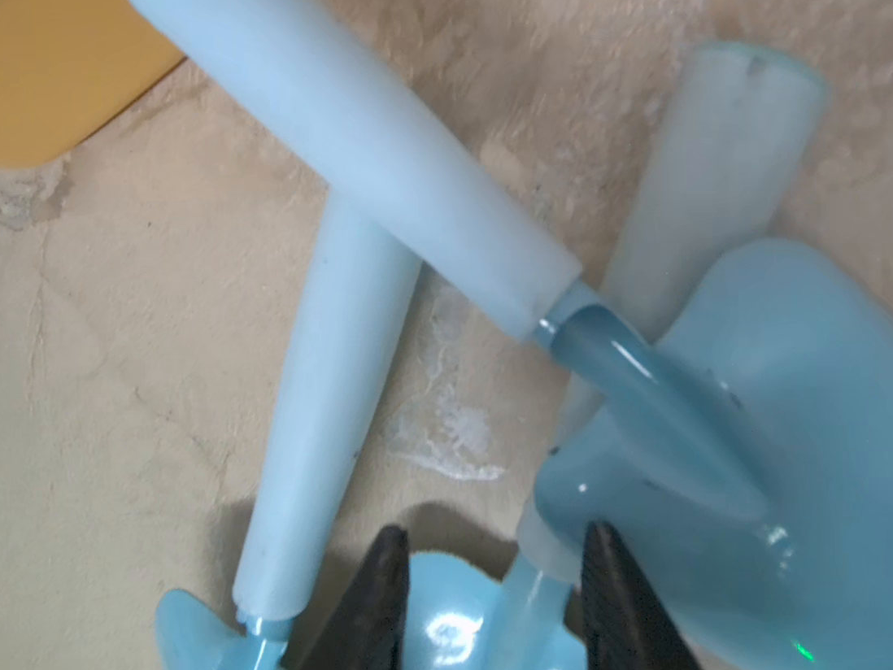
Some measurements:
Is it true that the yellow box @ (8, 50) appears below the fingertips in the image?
No.
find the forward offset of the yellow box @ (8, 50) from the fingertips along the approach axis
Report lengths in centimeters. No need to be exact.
7 cm.
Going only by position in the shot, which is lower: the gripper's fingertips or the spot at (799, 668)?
The spot at (799, 668).
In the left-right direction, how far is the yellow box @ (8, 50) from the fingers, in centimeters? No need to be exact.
11 cm to the left.
